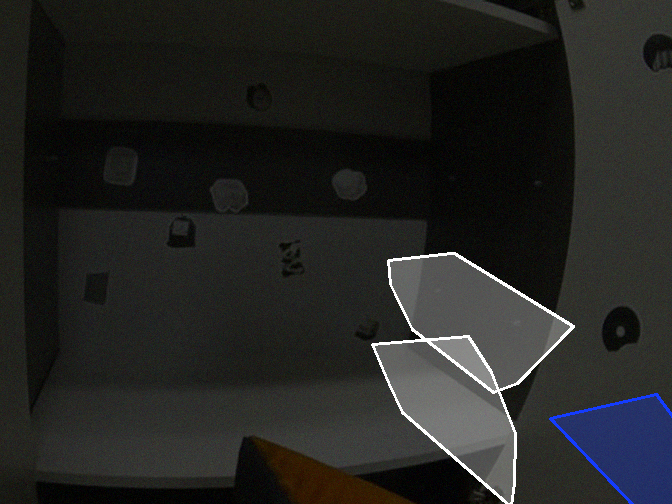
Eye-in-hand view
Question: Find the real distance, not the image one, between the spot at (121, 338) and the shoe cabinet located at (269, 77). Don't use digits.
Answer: Three hundred ninety-one millimetres.

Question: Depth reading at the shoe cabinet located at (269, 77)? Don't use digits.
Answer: Five hundred twenty-six millimetres.

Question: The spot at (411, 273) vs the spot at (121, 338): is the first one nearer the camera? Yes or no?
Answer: No.

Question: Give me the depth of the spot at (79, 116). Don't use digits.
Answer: Four hundred forty-five millimetres.

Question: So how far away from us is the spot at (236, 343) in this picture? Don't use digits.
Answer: Five hundred seventy-nine millimetres.

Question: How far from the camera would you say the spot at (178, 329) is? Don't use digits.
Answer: Five hundred forty-five millimetres.

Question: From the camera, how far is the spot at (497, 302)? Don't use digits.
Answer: Five hundred twenty-one millimetres.

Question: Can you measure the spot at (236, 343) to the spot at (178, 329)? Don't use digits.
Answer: Seventy-six millimetres.

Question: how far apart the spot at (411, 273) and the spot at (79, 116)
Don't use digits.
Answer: Four hundred seventy-four millimetres.

